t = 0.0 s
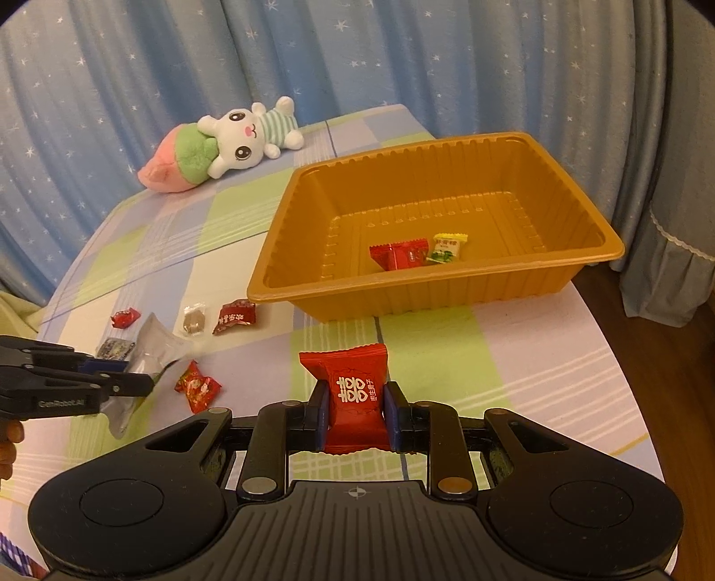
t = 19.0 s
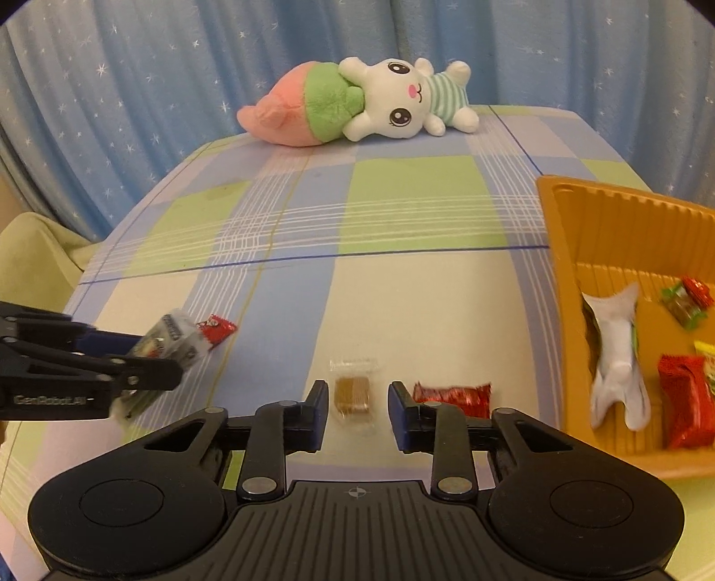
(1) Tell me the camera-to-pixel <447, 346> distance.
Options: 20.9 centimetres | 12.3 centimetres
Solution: 20.9 centimetres
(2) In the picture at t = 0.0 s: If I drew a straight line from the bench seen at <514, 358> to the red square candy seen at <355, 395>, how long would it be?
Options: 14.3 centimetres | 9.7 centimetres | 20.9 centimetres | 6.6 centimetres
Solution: 14.3 centimetres
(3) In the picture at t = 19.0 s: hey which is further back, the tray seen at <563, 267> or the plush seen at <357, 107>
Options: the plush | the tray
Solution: the plush
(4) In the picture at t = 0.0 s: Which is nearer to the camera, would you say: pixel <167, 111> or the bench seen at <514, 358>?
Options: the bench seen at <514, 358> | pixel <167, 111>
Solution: the bench seen at <514, 358>
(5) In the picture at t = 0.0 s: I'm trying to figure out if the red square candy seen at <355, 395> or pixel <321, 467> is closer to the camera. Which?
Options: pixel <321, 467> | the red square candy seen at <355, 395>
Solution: the red square candy seen at <355, 395>
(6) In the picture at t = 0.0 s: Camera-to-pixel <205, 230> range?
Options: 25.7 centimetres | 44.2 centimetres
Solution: 44.2 centimetres
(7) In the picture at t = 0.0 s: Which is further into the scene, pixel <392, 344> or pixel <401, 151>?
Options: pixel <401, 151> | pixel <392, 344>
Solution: pixel <401, 151>
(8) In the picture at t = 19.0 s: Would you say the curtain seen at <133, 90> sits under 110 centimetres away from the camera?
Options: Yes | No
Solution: Yes
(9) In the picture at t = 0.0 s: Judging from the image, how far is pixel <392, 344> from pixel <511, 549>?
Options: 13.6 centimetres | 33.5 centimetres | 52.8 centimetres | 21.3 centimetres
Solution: 21.3 centimetres
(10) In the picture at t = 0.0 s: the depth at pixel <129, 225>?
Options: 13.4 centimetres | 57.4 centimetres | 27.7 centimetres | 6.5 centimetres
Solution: 57.4 centimetres
